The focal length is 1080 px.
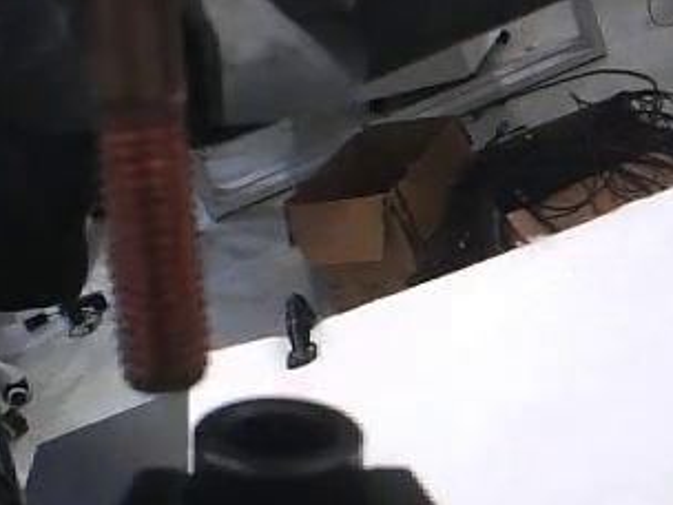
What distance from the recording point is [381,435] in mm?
600

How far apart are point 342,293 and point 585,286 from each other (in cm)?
149.3

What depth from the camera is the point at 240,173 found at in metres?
3.01

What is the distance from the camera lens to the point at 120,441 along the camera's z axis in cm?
70.5

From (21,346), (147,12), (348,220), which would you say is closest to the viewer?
(147,12)

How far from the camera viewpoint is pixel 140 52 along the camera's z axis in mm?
103

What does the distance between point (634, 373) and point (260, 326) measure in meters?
1.71

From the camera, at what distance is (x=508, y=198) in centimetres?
192.8

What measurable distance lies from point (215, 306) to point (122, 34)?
7.616 ft

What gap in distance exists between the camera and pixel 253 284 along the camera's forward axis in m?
2.43

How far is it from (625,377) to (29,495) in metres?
0.38

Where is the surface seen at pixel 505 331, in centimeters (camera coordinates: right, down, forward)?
(9.8, 4.6, 63.8)

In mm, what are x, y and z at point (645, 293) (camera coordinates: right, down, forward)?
(171, 23, 616)

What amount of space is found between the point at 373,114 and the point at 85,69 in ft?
9.45

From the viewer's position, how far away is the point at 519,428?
55.9 centimetres

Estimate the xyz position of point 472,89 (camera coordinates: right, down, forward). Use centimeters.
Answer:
(34.6, -41.6, 278.7)

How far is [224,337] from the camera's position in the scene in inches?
89.06

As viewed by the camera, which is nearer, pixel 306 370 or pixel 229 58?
pixel 229 58

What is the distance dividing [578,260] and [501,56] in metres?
2.30

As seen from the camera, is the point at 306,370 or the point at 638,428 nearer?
the point at 638,428

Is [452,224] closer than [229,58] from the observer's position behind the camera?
No

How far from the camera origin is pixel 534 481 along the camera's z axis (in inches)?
20.52

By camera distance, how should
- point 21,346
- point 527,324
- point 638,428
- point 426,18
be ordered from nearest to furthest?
1. point 426,18
2. point 638,428
3. point 527,324
4. point 21,346
